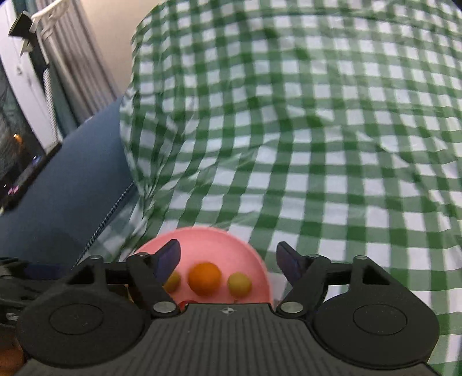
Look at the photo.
Question: I'm curious how wide the yellow fruit at (239, 283) is.
Answer: about 2.5 cm

Question: Tell me which of the plate and the yellow fruit at (239, 283) is more distant from the lens.
Answer: the plate

Question: Give the 3D distance separating the plate at (202, 244) and the yellow fruit at (239, 283).
Answer: about 7.6 cm

